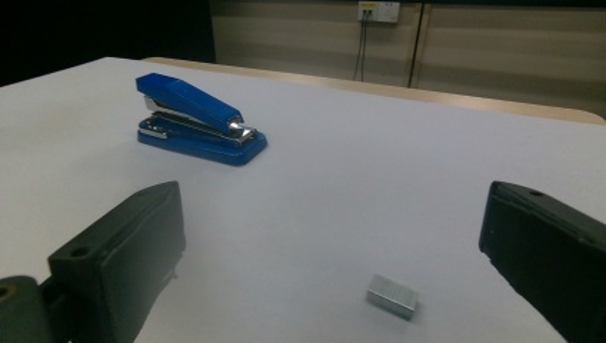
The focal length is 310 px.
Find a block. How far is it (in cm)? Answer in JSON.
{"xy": [392, 295], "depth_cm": 16.0}
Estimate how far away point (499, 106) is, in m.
0.415
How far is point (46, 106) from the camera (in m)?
0.404
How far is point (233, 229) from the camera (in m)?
0.212
